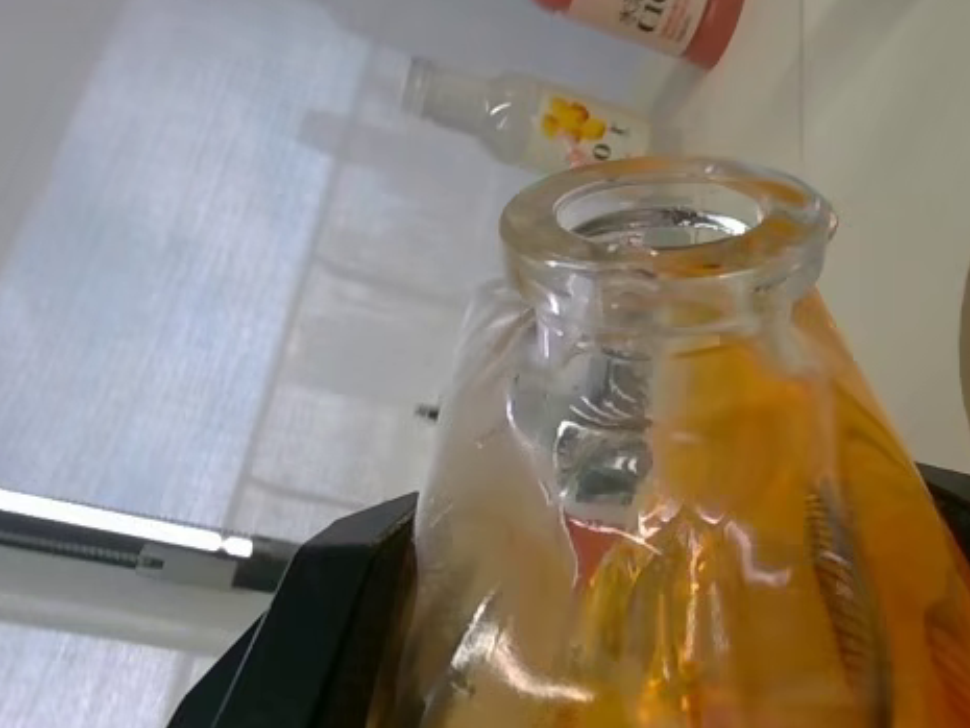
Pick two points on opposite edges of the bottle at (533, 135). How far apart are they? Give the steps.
Physical span ≈ 5.8 cm
Edge pixels: (523, 166), (550, 84)
Span in the image = √((550 - 523)² + (166 - 84)²) = 86 px
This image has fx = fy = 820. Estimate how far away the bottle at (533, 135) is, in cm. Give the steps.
Depth = focal length · physical span / span in the image = 820 · 5.8 / 86 = 55.3 cm
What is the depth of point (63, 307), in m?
0.736
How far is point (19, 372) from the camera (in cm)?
70.7
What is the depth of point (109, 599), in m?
0.661
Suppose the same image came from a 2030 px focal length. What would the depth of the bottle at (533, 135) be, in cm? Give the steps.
Depth = focal length · physical span / span in the image = 2030 · 5.8 / 86 = 136.9 cm
